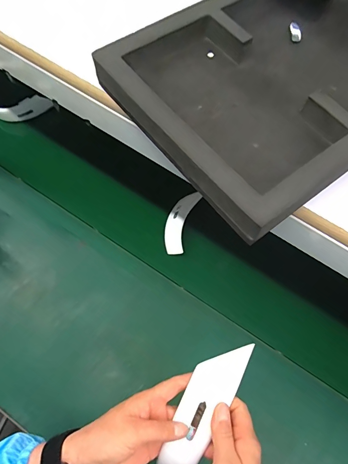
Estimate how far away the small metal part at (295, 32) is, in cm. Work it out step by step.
Opposite edges: (293, 21), (297, 43)
Physical span ≈ 2.2 cm
Apparent span = √((297 − 293)² + (43 − 21)²) = 22 px
Focal length ≈ 330 px
Depth = focal length × physical span / apparent span = 330 × 2.2 / 22 = 33.0 cm
